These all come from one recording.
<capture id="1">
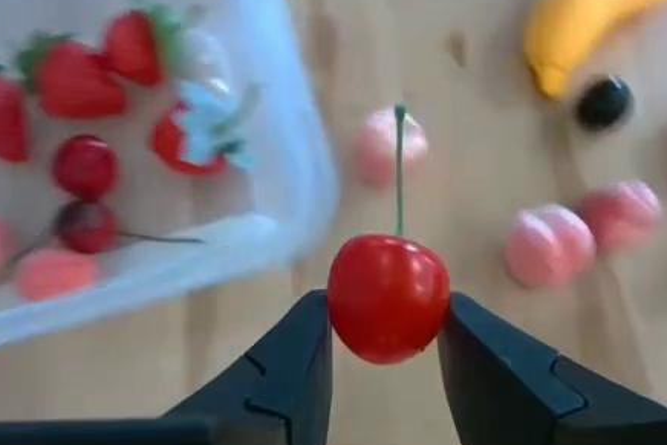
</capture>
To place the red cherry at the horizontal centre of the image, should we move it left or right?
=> Right
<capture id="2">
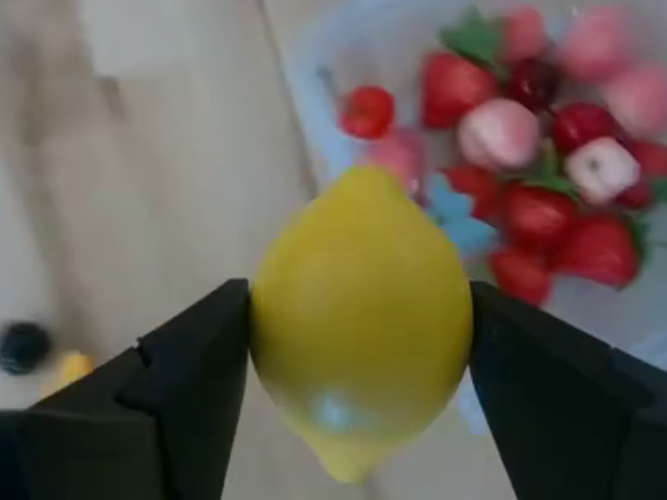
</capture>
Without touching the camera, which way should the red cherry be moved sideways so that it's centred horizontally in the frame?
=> Left
